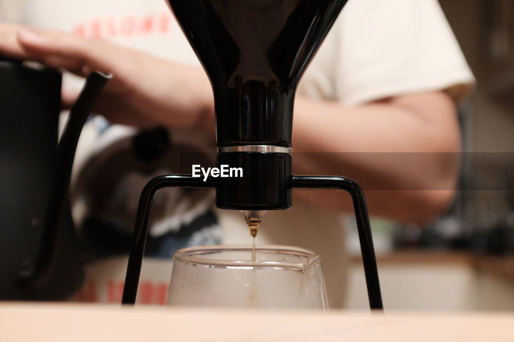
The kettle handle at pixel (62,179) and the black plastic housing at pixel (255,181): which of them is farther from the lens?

kettle handle

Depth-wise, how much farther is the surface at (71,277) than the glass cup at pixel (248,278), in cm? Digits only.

11.2

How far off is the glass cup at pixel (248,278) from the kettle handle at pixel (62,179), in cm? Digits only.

16.3

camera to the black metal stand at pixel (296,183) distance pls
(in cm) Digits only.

39.4

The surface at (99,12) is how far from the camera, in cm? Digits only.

65.8

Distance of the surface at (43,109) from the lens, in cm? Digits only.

47.8

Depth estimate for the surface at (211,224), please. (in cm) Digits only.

59.3

